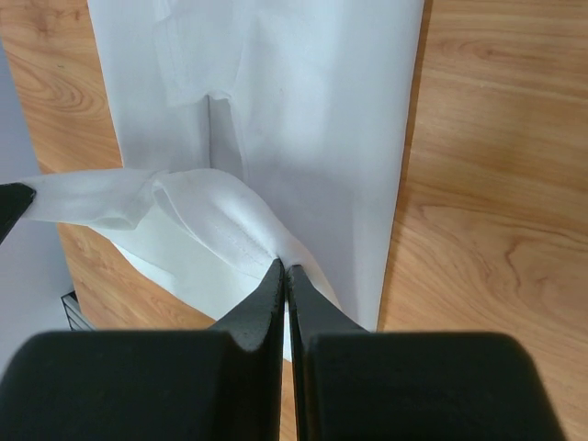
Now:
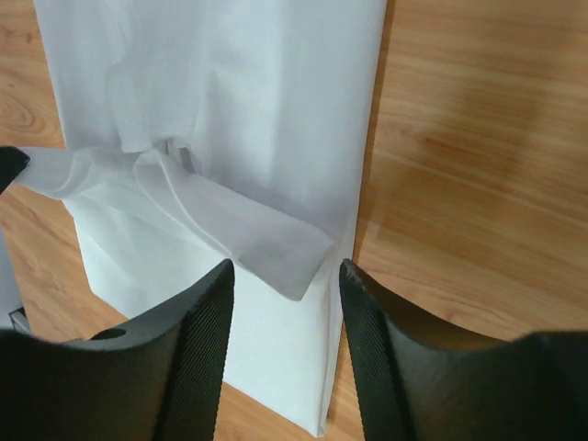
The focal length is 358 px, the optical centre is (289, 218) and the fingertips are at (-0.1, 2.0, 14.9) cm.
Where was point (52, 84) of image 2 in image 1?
[99, 59]
